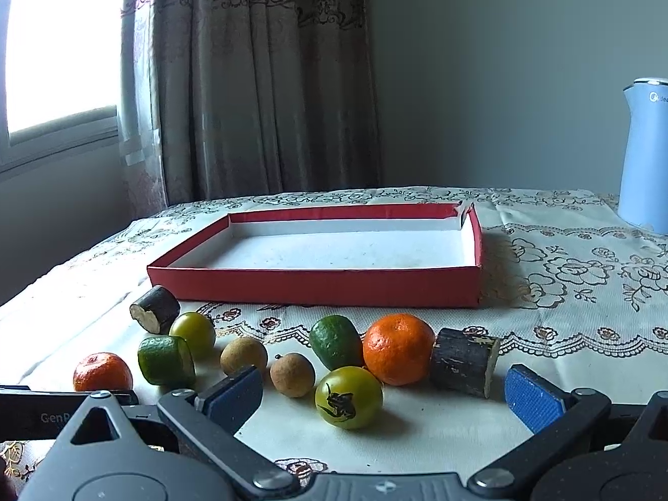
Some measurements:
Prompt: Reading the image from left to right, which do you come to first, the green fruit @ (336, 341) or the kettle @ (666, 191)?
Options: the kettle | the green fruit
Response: the green fruit

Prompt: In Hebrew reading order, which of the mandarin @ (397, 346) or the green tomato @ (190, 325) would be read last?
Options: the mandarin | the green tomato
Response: the green tomato

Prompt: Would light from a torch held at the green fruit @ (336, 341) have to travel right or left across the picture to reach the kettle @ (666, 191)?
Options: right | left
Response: right

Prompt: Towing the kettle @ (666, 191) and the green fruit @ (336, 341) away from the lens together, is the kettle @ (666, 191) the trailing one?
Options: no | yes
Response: no

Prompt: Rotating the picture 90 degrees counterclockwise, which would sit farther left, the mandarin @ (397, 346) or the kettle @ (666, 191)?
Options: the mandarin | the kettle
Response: the kettle

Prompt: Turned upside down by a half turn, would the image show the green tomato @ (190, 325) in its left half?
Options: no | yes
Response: no

